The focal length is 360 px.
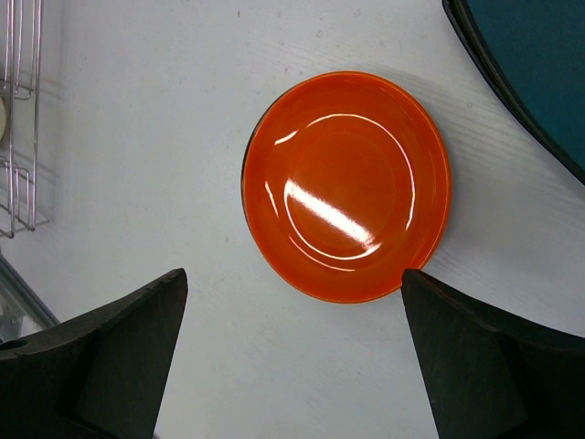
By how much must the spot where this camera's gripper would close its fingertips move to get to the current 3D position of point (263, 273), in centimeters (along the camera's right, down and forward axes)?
(-2.6, 2.0, 15.4)

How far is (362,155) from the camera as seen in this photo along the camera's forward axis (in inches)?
9.39

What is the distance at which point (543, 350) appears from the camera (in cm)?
6.5

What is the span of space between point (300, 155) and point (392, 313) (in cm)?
12.9

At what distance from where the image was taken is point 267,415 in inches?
12.61

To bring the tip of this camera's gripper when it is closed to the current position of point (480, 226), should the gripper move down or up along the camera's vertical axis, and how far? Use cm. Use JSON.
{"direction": "up", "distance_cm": 2.1}

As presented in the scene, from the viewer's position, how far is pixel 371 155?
0.772ft

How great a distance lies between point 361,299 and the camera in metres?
0.237

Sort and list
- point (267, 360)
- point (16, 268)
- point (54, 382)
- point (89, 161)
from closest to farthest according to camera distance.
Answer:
point (54, 382)
point (267, 360)
point (89, 161)
point (16, 268)

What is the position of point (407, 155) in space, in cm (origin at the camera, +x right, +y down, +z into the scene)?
(6.8, -4.1, 22.1)

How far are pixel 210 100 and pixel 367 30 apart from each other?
0.143 metres

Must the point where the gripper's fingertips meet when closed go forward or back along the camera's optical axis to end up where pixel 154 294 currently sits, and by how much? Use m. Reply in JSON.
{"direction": "back", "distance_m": 0.033}

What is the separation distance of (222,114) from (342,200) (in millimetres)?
133

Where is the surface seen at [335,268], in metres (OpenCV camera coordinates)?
(0.027, 0.033, 0.252)

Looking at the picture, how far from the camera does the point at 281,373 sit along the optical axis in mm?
306

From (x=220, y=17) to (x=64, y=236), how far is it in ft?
1.122

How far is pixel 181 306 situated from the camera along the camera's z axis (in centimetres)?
14.2

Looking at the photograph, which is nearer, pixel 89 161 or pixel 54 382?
pixel 54 382

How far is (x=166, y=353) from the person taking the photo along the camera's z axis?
125mm

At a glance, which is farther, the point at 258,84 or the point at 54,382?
the point at 258,84

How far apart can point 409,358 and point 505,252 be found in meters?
0.096

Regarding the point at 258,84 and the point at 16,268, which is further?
the point at 16,268

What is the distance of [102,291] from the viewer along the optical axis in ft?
1.402

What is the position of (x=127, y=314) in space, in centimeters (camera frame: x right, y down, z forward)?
(-4.6, 2.5, 9.7)

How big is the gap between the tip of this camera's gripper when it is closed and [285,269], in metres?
0.117

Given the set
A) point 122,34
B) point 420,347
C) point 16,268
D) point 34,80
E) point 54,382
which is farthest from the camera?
point 16,268

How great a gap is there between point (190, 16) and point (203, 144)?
11.0cm
